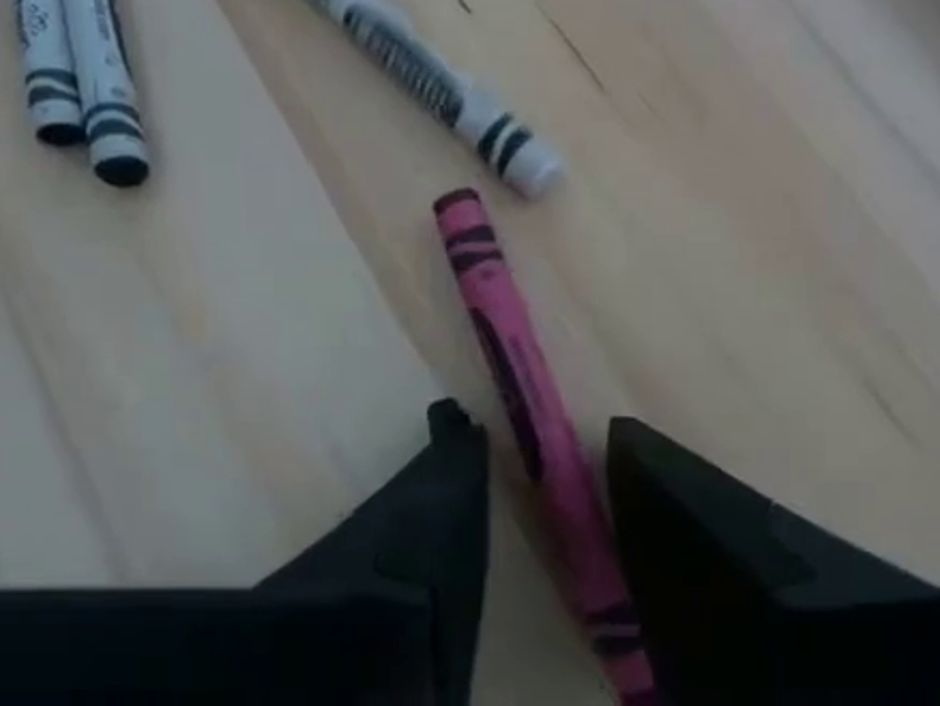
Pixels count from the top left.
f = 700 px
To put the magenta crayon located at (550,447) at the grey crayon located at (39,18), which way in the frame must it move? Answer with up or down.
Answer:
Up
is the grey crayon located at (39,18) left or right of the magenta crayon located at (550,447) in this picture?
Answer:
Left
